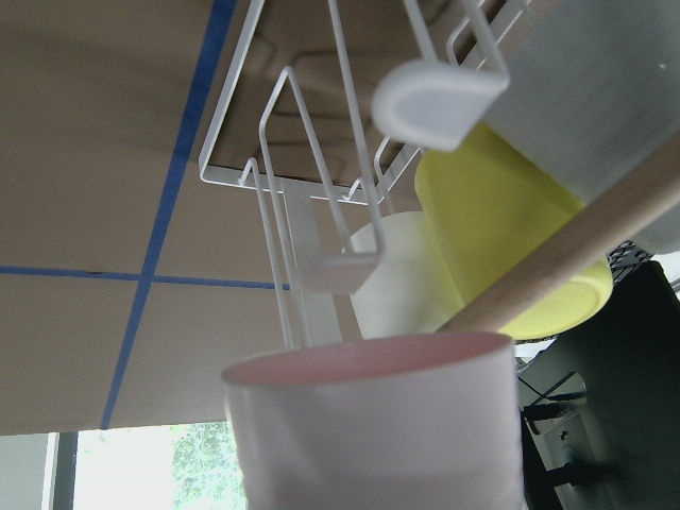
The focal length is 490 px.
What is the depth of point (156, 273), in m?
0.399
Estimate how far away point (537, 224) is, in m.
0.185
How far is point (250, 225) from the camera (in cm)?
37.2
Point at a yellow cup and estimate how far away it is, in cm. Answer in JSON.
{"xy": [492, 206], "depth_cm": 19.5}
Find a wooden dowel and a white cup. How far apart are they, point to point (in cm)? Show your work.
Wooden dowel: at (648, 191), depth ≈ 11.7 cm
White cup: at (402, 422), depth ≈ 8.9 cm
Gap across the image ≈ 7.7 cm
Depth gap = 11.7 - 8.9 = 2.8 cm
Straight-line distance = sqrt(gap across the image^2 + depth gap^2) = sqrt(7.7^2 + 2.8^2) = 8.2 cm
